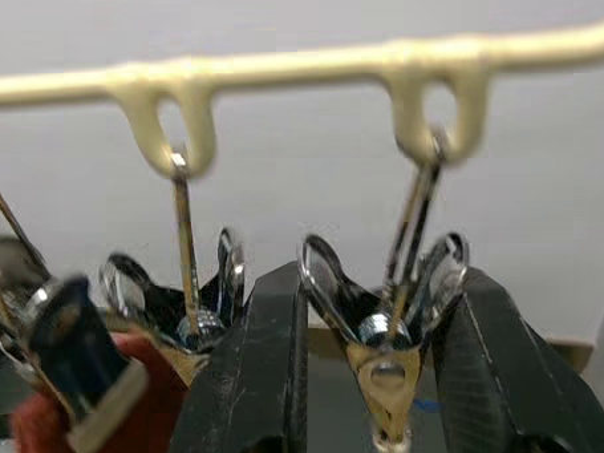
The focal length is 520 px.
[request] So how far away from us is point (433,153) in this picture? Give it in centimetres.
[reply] 7.8 cm
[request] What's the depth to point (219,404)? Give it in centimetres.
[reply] 6.5 cm
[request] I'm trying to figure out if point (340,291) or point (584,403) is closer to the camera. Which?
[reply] point (584,403)
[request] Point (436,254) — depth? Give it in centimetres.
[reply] 9.0 cm
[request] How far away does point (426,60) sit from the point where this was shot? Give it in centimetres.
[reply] 7.5 cm
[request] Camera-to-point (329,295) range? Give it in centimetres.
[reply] 8.9 cm
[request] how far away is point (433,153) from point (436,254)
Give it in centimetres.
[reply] 2.0 cm
